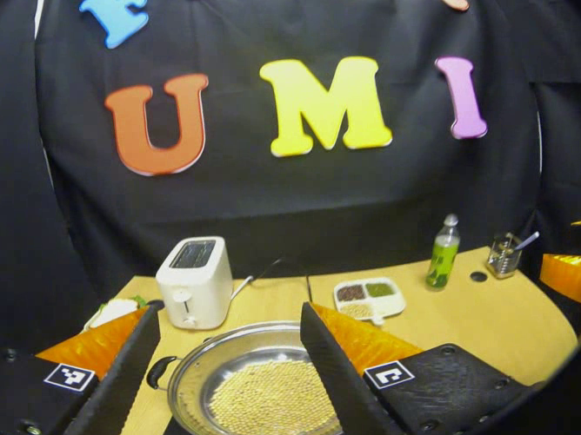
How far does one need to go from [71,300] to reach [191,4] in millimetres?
1168

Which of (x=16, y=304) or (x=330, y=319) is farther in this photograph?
(x=16, y=304)

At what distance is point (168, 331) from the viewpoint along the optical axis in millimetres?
543

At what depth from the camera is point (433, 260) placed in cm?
60.3

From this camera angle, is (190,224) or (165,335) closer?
(165,335)

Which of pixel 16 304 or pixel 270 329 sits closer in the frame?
pixel 270 329

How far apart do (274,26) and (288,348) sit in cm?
85.9

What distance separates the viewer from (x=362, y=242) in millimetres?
825

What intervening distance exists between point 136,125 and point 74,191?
334 millimetres

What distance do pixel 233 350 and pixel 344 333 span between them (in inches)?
13.70

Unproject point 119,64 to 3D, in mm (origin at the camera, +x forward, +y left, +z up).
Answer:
(590, 488, 515)

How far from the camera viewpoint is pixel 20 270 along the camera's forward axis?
1.686 feet

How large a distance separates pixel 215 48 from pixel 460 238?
996mm

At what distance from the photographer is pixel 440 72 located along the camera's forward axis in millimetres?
649

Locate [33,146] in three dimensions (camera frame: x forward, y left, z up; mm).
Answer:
(559, 785, 236)

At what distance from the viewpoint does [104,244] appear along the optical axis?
766 mm

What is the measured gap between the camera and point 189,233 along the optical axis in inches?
30.17

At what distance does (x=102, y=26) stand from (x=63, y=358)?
1.009m

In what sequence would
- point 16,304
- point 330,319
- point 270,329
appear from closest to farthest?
1. point 330,319
2. point 270,329
3. point 16,304

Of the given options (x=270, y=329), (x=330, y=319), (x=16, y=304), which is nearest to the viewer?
(x=330, y=319)

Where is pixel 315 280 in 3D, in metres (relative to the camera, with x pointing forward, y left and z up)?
(0.748, -0.072, -0.197)

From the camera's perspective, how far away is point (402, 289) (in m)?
0.655

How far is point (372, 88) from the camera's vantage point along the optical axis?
0.676 meters
